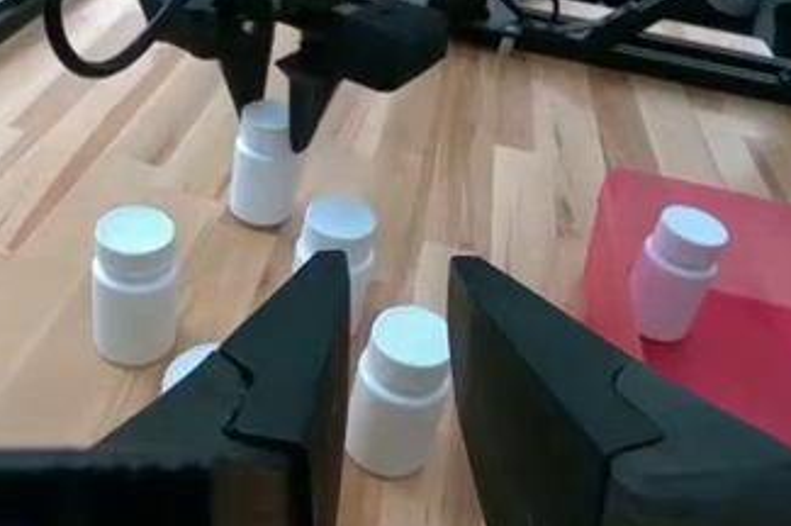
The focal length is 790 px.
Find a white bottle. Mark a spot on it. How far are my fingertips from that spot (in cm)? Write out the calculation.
Where the fingertips would meet: at (409, 297), depth ≈ 11.0 cm
White bottle: at (405, 364), depth ≈ 31.5 cm
Ahead = object depth - fingertip depth = 31.5 - 11.0 = 20.5 cm
Right of the fingertips ≈ 1.7 cm
Down from the fingertips ≈ 6.3 cm
Total distance = √(ahead² + right² + down²) = √(20.5² + 1.7² + 6.3²) = 21.5 cm
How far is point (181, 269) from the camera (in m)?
0.45
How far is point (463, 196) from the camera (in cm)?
55.3
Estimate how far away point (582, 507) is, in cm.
6.8
